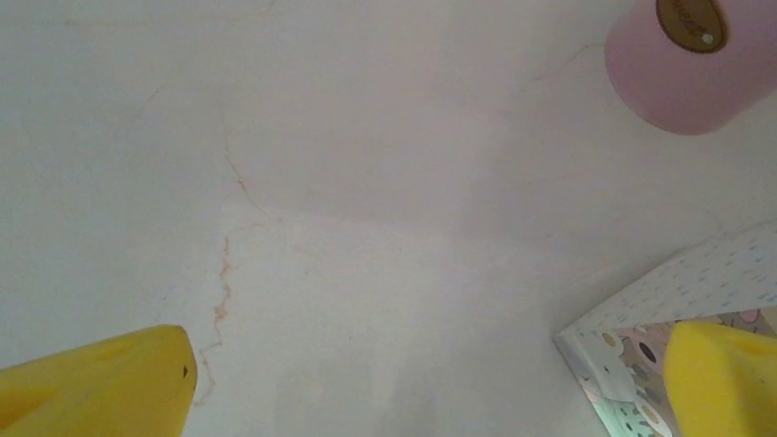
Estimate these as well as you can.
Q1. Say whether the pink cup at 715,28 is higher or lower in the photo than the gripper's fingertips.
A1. In the photo, the pink cup at 715,28 appears higher than the gripper's fingertips.

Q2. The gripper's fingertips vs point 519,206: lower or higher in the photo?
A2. In the photo, the gripper's fingertips appear lower than point 519,206.

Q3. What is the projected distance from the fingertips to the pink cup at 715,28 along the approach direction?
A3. I'd say 20.6 cm.

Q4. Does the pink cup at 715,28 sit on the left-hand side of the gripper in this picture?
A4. No

